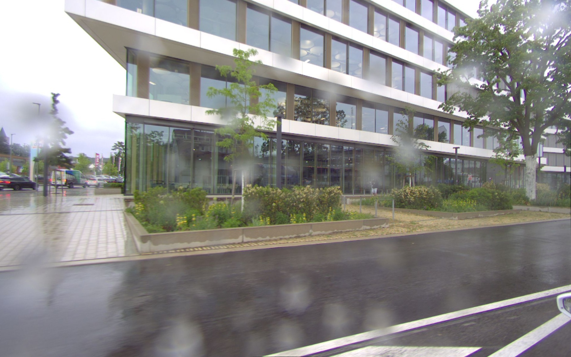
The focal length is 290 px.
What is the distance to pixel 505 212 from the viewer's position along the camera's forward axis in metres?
13.9

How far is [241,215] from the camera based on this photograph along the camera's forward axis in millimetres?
9329

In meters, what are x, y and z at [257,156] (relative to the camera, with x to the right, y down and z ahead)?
(-3.59, -2.83, 35.31)

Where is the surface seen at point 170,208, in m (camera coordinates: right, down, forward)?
(-3.95, 0.91, 9.86)

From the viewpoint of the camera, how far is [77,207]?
36.1 feet

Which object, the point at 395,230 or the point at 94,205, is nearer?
the point at 395,230

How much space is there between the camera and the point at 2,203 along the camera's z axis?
11769mm

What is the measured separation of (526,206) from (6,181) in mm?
45617

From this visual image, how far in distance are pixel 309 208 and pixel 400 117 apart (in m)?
10.7

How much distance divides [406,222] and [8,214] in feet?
41.3

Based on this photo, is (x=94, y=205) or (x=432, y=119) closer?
(x=94, y=205)

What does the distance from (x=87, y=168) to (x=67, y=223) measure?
3164 inches

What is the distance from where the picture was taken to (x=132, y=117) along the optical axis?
19302mm

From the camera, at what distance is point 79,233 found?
7034mm

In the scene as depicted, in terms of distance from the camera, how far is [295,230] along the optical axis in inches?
302

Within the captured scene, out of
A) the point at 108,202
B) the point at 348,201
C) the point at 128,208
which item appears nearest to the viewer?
the point at 128,208

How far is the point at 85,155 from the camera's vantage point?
74205 mm

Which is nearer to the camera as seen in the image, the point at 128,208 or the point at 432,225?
the point at 432,225

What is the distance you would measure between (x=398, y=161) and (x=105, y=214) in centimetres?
1505

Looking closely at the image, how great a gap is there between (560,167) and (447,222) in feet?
277

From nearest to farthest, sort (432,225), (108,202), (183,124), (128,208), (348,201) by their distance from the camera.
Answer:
(432,225)
(128,208)
(108,202)
(348,201)
(183,124)

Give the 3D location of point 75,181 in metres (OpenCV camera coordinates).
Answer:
(-31.15, 0.15, 42.90)

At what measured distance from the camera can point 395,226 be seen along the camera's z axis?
9.26m
